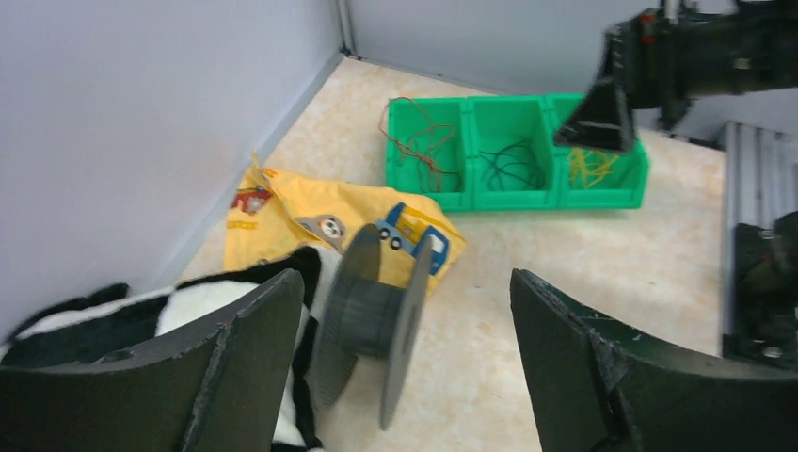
Query: How distant is the spool at pixel column 373, row 311 from the gripper fingertips in metres? Roughly is fine.
Result: 0.26 metres
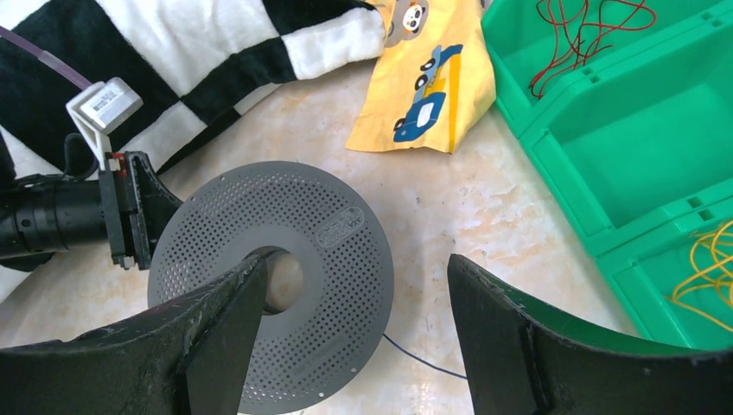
Query: How distant is the perforated flange from the gripper fingertips in metres? Roughly is fine.
Result: 0.17 metres
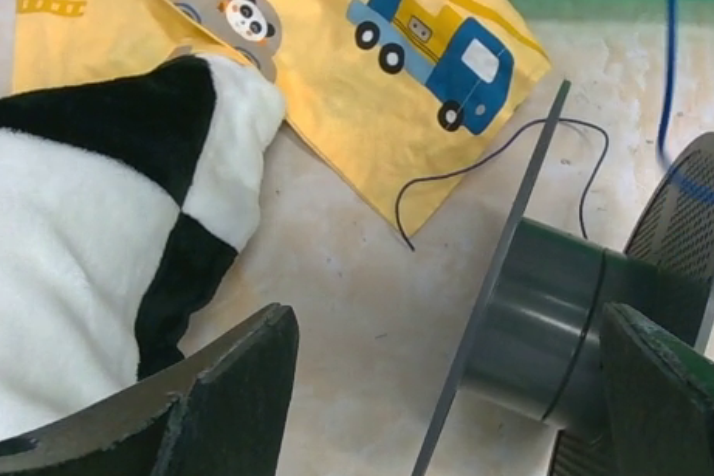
Query: How distant is the yellow truck-print cloth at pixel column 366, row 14 from the gripper fingertips in metres? Roughly is fine.
Result: 0.31 metres
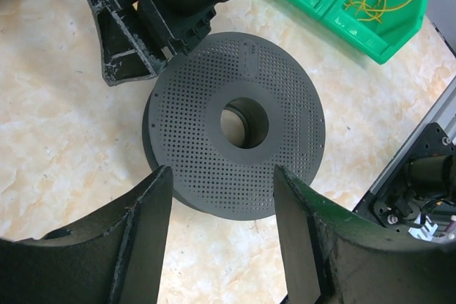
Query: How distant is the perforated flange from the gripper fingertips in metres? Roughly is fine.
Result: 0.20 metres
